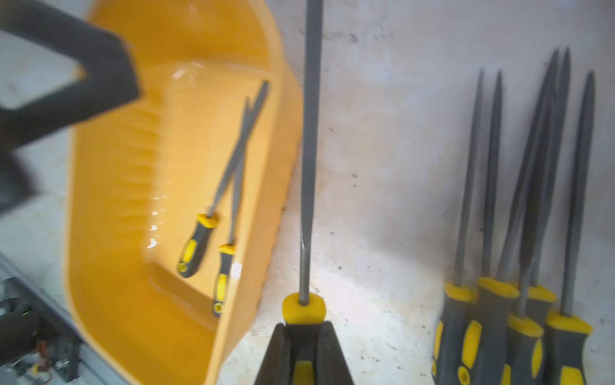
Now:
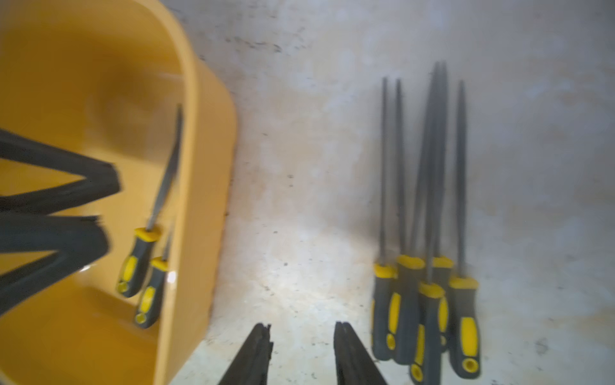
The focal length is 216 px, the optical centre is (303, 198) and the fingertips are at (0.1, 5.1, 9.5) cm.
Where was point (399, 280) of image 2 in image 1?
[479, 306]
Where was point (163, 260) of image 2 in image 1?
[231, 248]
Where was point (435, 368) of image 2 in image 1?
out of view
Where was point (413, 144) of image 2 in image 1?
[512, 148]
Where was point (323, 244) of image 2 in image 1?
[385, 252]
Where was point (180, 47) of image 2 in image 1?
[270, 42]
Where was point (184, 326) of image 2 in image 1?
[238, 314]
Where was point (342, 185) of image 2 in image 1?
[414, 190]
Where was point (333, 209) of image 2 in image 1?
[400, 216]
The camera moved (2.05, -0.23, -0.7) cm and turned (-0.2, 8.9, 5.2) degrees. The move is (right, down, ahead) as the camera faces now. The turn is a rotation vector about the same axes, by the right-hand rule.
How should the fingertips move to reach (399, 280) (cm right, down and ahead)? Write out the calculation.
Match in image 1: (479, 306)
Lens distortion: small
With the camera's turn undone = (479, 306) rotated by (0.2, -8.9, -5.2) degrees = (437, 281)
Disparity in x = 437 - 399 = 38 px
Pixels from centre = 437 - 303 = 134 px
Depth = (focal length * move right - pixels from centre * move ahead) / disparity = (216 * 2.05 - 134 * (-0.7)) / 38 = (442.8 - (-93.8)) / 38 = 536.6 / 38 = 14.1 cm
Right of the camera: about 6.3 cm
Down from the camera: about 4.9 cm
From the fingertips = (right, down, depth) - fingertips = (6.3, 4.9, 14.1) - (0.1, 5.1, 9.5) = (6.2, -0.2, 4.6) cm
Would closing now pinch that exact spot? no
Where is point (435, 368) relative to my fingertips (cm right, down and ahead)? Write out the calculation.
Match in image 1: out of view, so can't triangulate
Depth by eye: about 13.6 cm
Right of the camera: about 8.3 cm
Down from the camera: about 9.9 cm
From the fingertips = (right, down, depth) - fingertips = (8.3, 9.9, 13.6) - (0.1, 5.1, 9.5) = (8.2, 4.8, 4.1) cm
Would closing now pinch that exact spot? no
